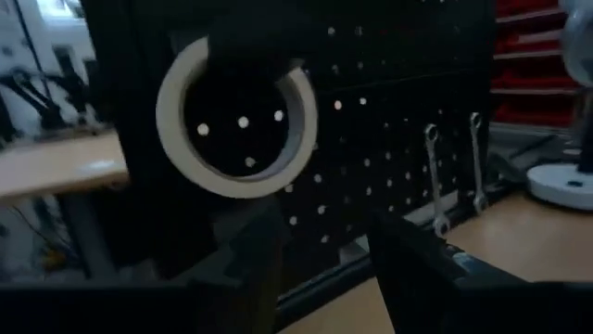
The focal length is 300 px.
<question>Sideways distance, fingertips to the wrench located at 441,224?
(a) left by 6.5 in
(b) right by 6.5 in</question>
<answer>b</answer>
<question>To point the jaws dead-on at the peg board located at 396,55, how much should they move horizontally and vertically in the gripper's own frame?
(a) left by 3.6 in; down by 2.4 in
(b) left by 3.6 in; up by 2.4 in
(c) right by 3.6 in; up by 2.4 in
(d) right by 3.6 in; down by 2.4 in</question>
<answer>c</answer>
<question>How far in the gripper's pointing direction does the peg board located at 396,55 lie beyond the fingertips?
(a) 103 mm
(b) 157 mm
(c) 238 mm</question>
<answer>c</answer>
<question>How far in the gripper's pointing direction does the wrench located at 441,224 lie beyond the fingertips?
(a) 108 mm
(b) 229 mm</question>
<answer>b</answer>
